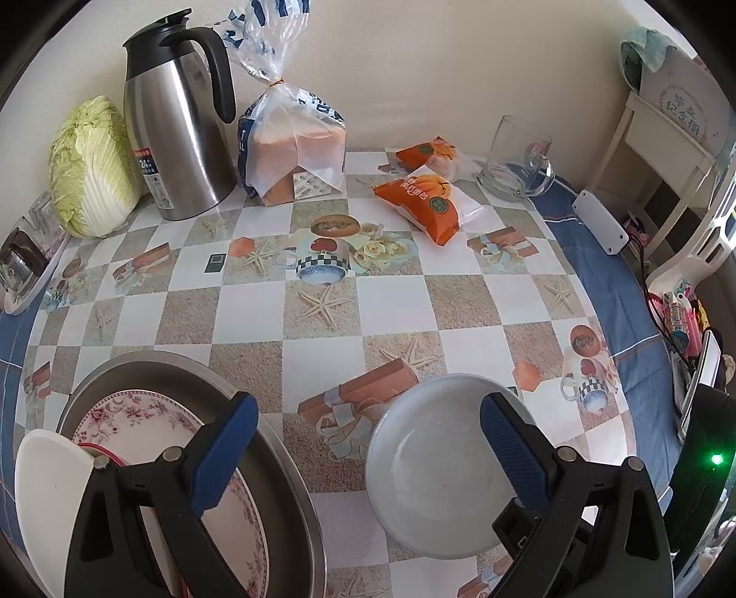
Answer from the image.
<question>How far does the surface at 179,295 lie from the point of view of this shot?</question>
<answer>The camera is 24.2 cm from the surface at 179,295.</answer>
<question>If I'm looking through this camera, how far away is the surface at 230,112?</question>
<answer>Somewhere near 21.3 cm.</answer>
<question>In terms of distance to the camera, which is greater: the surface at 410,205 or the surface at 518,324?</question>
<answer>The surface at 410,205 sits farther back.</answer>
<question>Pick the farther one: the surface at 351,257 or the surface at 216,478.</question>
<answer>I think the surface at 351,257.</answer>
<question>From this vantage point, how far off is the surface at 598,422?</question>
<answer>Roughly 19.6 cm.</answer>
